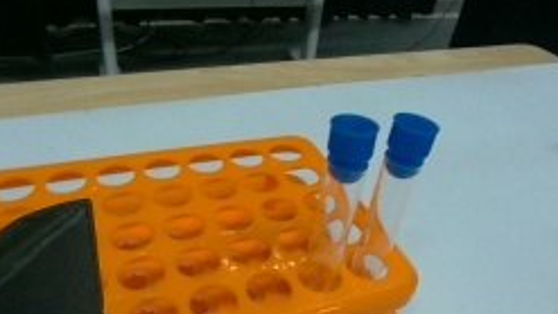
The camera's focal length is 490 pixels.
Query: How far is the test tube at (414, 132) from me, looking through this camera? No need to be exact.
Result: 17 cm
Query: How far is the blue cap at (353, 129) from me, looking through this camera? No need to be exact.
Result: 16 cm
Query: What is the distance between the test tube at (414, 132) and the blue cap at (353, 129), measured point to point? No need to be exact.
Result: 2 cm
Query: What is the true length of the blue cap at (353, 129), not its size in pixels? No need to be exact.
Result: 2 cm
